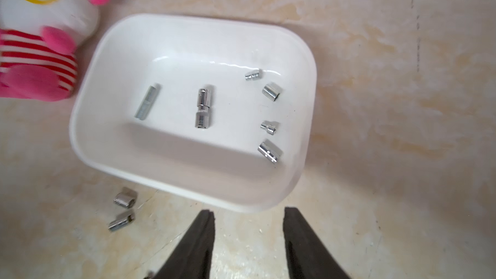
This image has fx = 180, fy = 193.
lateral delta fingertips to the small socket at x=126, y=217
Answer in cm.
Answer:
My estimate is 15.1 centimetres to the left.
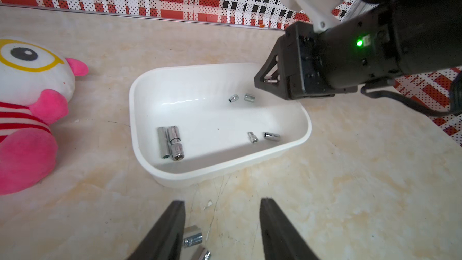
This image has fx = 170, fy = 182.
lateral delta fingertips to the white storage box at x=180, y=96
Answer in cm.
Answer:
My estimate is 7.1 centimetres to the left.
